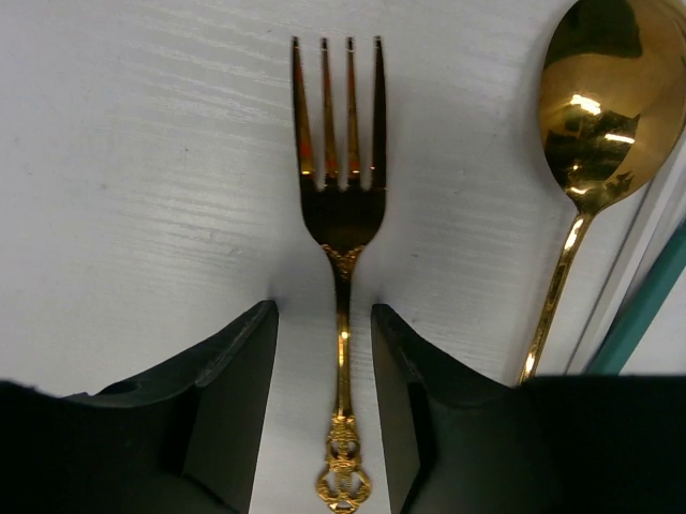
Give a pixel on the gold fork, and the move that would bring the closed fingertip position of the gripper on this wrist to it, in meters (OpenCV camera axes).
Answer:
(341, 203), offset (0.006, -0.035, -0.022)

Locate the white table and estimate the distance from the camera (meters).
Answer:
(139, 161), 0.125 meters

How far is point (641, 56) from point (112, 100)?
0.140m

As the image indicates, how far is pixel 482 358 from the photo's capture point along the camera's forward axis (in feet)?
0.509

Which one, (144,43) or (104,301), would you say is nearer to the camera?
(144,43)

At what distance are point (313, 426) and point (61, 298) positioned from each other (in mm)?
108

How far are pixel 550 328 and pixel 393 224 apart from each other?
0.068 metres

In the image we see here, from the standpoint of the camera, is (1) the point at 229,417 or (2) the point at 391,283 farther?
(2) the point at 391,283

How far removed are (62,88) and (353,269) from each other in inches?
3.92

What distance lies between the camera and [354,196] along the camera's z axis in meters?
0.127

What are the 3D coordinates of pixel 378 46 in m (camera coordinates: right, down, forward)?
(0.010, -0.057, 0.109)

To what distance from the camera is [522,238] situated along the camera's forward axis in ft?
0.436

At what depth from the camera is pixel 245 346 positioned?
4.12 inches

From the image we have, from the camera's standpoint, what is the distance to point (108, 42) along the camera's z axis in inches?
4.37

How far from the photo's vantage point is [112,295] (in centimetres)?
14.8

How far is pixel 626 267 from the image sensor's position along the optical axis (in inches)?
5.36

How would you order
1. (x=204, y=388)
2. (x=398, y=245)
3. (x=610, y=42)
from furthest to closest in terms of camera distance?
(x=398, y=245)
(x=610, y=42)
(x=204, y=388)

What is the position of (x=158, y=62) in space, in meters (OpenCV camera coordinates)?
(-0.049, -0.055, 0.113)

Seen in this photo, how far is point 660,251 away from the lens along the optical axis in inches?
5.25
